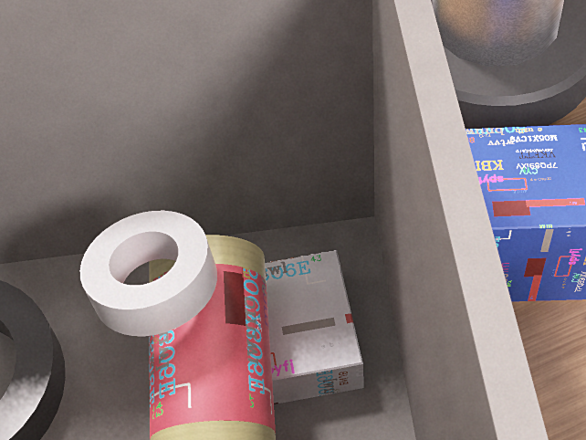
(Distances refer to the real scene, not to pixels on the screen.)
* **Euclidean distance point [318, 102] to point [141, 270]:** 15.3 cm
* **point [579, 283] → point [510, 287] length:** 3.6 cm
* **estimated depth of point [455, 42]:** 58.9 cm
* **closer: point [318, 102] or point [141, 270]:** Point [318, 102]
